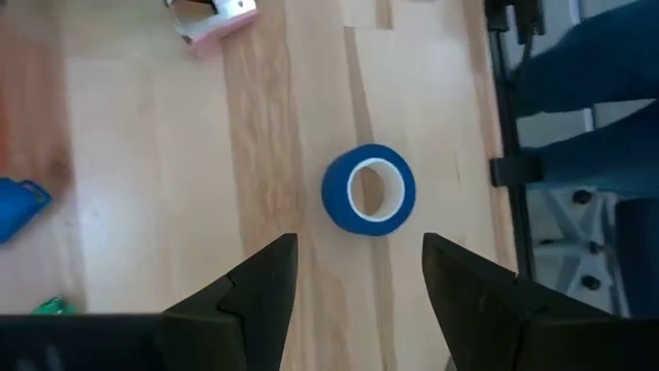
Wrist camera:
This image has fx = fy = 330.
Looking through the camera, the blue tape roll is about 22.6 cm away.
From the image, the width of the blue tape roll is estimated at 6.5 cm.
